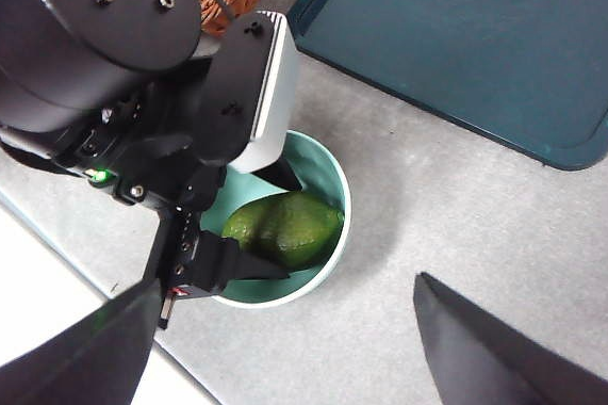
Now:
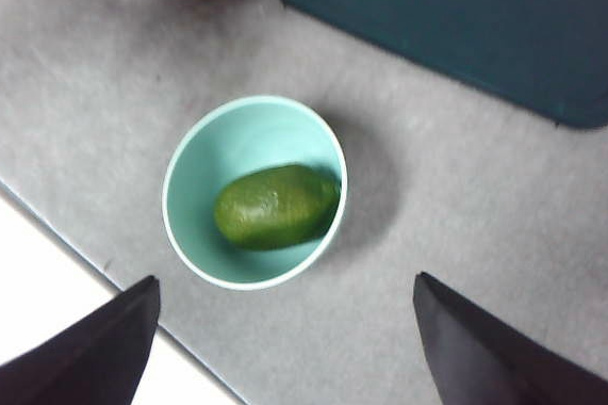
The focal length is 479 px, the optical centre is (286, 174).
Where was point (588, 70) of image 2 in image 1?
[572, 116]
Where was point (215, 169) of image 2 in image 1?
[226, 195]
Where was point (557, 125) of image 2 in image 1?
[544, 164]
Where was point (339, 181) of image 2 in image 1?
[342, 210]
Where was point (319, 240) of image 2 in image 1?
[322, 265]
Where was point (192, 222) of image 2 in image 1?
hidden
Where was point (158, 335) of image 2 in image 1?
[160, 356]
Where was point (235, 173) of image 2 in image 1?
[245, 198]
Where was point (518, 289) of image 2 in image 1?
[509, 317]
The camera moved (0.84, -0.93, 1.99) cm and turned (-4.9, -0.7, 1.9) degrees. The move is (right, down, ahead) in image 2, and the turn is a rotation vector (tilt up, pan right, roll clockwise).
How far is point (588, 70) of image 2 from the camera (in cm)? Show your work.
Same point in image 1: (572, 116)
Lens distortion: small
Without the rotation = (572, 116) rotated by (4.9, 0.7, -1.9) degrees = (582, 63)
Disparity in y = 63 - 70 = -7 px, too small to triangulate
Depth ≈ 29.4 cm
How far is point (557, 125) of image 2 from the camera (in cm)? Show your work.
Same point in image 1: (544, 164)
Lens distortion: small
Without the rotation = (544, 164) rotated by (4.9, 0.7, -1.9) degrees = (552, 114)
Disparity in y = 114 - 125 = -11 px
Pixels from centre = 114 - 174 = -60 px
Depth = (focal length * move down - pixels from centre * move ahead) / disparity = (479 * (-0.93) - (-60) * 1.99) / (-11) = (-445.47 - (-119.4)) / (-11) = -326.07 / (-11) = 29.6 cm
